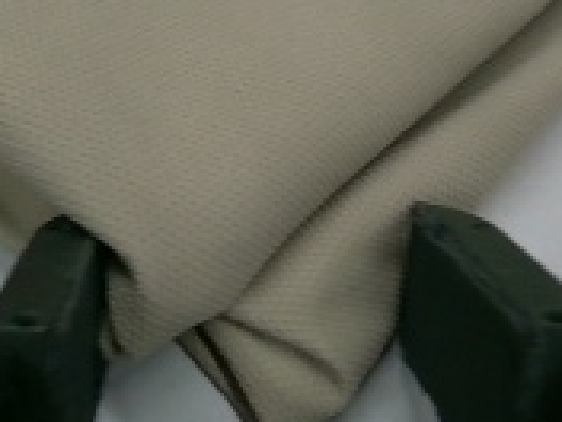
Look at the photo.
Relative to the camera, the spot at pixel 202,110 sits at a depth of 9.6 cm.
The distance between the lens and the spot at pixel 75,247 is 8.2 cm.
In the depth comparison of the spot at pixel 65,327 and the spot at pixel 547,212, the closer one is the spot at pixel 65,327.
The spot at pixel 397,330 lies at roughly 9.8 cm from the camera.
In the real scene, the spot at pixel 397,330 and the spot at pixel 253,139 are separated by 3.3 cm, point to point.
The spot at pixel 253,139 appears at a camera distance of 9.4 cm.
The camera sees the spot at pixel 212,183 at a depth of 9.0 cm.
